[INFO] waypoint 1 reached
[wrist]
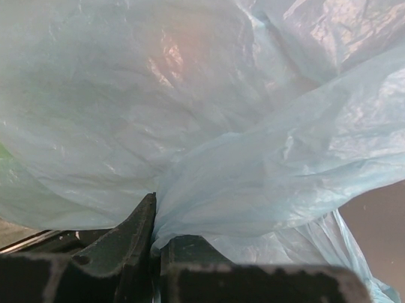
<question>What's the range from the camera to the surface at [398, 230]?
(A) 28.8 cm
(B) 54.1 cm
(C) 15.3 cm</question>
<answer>(B) 54.1 cm</answer>
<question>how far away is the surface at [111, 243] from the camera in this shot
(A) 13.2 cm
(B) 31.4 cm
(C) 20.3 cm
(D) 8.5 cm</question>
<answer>(D) 8.5 cm</answer>
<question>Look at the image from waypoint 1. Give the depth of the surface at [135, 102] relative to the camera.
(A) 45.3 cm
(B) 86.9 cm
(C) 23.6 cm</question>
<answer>(C) 23.6 cm</answer>
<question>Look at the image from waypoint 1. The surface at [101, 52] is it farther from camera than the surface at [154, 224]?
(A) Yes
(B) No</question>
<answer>(A) Yes</answer>
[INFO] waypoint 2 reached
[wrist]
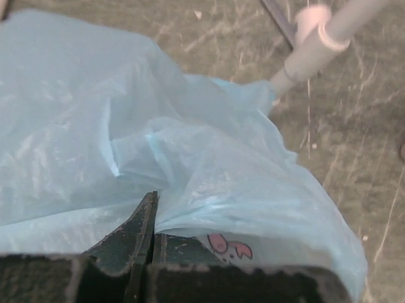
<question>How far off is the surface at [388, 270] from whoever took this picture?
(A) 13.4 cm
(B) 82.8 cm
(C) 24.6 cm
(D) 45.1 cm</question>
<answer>(D) 45.1 cm</answer>
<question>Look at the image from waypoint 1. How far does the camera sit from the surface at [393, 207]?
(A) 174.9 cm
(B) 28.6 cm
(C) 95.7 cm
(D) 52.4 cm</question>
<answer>(D) 52.4 cm</answer>
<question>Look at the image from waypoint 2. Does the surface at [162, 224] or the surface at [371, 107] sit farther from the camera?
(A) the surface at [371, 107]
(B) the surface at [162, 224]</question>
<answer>(A) the surface at [371, 107]</answer>
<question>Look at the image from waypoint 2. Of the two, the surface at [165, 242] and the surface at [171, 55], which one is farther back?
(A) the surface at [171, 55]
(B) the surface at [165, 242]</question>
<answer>(A) the surface at [171, 55]</answer>
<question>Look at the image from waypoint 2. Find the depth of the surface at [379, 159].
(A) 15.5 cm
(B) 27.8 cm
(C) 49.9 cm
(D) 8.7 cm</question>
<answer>(C) 49.9 cm</answer>
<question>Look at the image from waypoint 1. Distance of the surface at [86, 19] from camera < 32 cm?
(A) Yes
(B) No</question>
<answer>(A) Yes</answer>
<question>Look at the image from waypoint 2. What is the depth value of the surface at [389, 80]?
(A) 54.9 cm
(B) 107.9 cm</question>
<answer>(A) 54.9 cm</answer>
